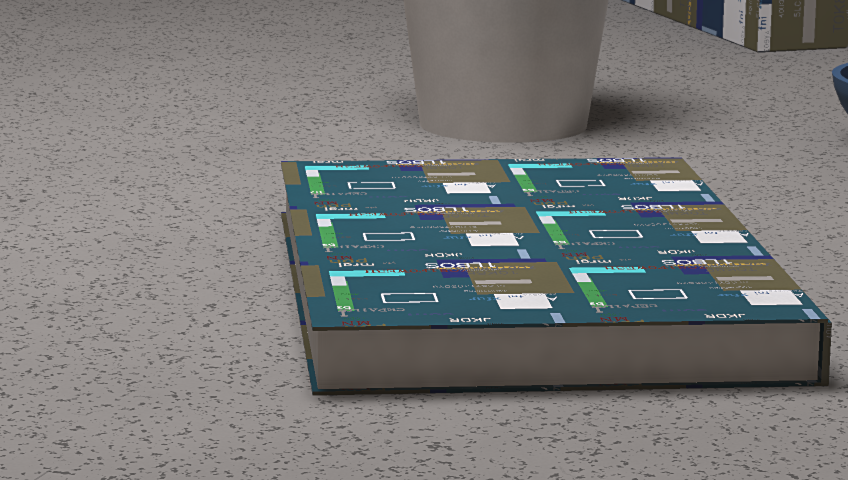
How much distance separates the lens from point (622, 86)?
40.83 inches

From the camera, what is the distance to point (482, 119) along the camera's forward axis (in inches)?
36.40

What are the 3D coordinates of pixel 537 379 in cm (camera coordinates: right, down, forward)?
(2.8, 3.5, 63.6)

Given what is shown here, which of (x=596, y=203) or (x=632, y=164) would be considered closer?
(x=596, y=203)

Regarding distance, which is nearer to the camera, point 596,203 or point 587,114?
point 596,203

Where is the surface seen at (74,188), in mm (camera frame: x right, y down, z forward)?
(-117, -17, 847)

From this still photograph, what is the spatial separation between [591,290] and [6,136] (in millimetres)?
335

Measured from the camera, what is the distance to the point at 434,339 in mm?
631

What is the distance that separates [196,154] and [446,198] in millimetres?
166

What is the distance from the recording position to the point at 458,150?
0.91 metres

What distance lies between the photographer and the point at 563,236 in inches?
28.24

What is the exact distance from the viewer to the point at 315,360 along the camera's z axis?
2.105 feet

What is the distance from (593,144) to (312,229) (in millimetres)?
226

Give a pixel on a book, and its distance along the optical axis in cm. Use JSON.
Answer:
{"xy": [537, 280], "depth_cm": 67.0}

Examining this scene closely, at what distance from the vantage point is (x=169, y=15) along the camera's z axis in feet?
3.94

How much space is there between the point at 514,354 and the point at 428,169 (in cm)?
17.5

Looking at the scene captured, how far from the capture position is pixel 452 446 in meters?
0.59

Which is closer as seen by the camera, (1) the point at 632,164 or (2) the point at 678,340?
(2) the point at 678,340
